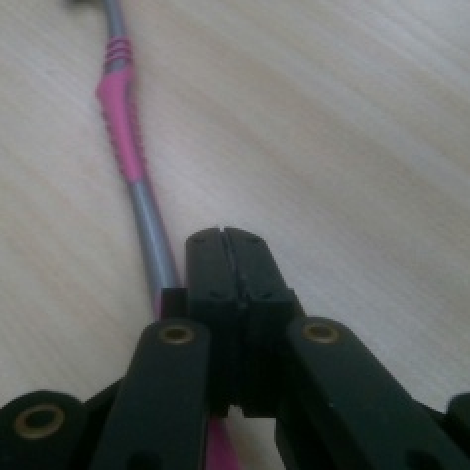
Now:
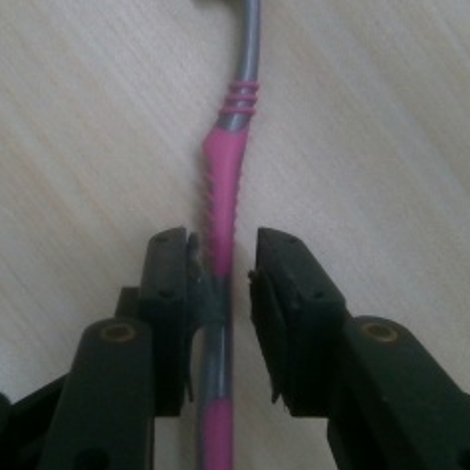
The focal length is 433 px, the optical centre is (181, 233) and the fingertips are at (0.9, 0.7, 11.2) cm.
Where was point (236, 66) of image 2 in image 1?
[109, 32]
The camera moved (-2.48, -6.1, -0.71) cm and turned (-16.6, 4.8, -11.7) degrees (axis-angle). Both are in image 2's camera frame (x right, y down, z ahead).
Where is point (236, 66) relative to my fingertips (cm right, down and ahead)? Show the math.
Match in image 1: (109, 32)
Lens distortion: small
Without the rotation = (109, 32) rotated by (16.6, -4.8, 11.7) degrees = (119, -173)
Shift in y = -173 - 66 = -239 px
Pixels from centre = -173 - 233 = -406 px
Depth = (focal length × move down - pixels from centre × move ahead) / shift = (433 × (-6.1) - (-406) × (-0.71)) / (-239) = (-2641.3 - 288.26) / (-239) = -2929.56 / (-239) = 12.3 cm
Right of the camera = (x - centre x) × depth / focal length = (236 - 181) × 12.3 / 433 = 1.6 cm
Down from the camera = (y - centre y) × depth / focal length = (66 - 233) × 12.3 / 433 = -4.7 cm
Offset = (right, down, depth) - fingertips = (1.6, -4.7, 12.3) - (0.9, 0.7, 11.2) = (0.7, -5.4, 1.1) cm
Between the fingers? no
